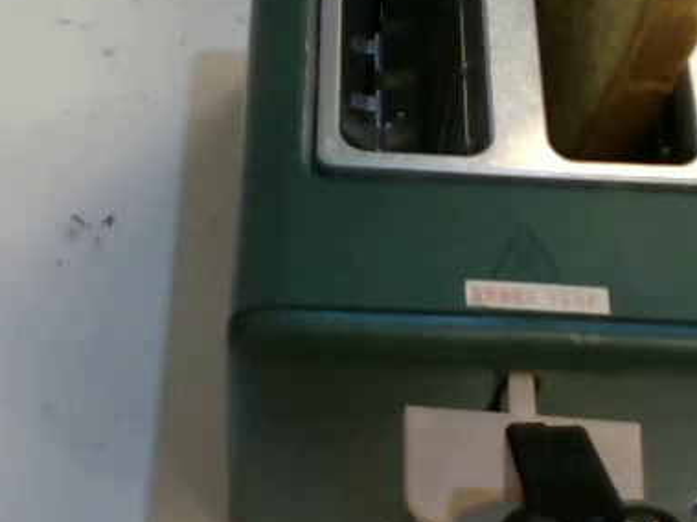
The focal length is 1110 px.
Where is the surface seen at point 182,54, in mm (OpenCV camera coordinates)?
(-70, -87, 473)

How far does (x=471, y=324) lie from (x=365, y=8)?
18.8cm

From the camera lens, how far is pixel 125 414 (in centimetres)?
38.7

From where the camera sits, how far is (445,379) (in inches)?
9.39

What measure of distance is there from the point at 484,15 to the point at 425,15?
0.344 ft

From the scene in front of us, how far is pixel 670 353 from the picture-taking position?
0.233 meters

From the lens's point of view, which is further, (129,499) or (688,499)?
(129,499)

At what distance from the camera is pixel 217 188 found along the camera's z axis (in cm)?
43.9

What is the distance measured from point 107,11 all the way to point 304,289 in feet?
0.953

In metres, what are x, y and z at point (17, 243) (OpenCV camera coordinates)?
(-0.124, -0.006, 0.420)

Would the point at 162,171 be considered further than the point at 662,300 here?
Yes

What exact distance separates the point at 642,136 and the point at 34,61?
27.9 cm

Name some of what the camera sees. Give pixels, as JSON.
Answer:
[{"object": "pale lever", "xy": [453, 454]}]

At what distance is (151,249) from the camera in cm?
42.3

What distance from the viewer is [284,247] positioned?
23.7cm

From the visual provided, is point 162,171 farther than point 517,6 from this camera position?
Yes

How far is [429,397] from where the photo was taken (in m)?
0.247

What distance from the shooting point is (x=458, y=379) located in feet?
0.782
